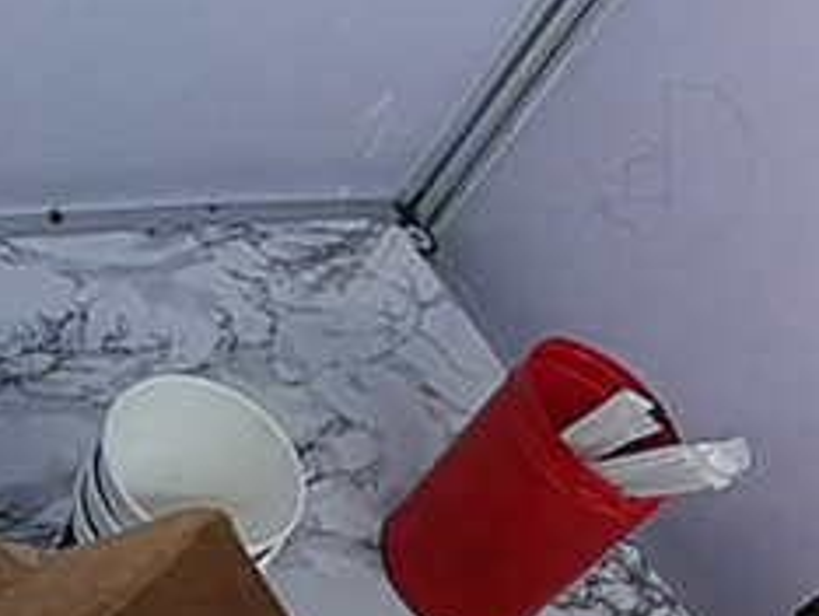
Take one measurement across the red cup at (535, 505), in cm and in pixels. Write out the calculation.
Real size ≈ 10.0 cm
Edges: (462, 432), (593, 563)
Size in the image = sqrt((593 - 462)^2 + (563 - 432)^2) = 185 px
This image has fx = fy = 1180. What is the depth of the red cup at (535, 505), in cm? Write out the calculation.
Depth = focal length * real size / size in the image = 1180 * 10.0 / 185 = 63.8 cm
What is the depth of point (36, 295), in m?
0.682
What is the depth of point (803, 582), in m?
0.814
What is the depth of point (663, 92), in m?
0.842
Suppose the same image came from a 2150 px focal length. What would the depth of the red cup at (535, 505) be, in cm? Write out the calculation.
Depth = focal length * real size / size in the image = 2150 * 10.0 / 185 = 116.2 cm
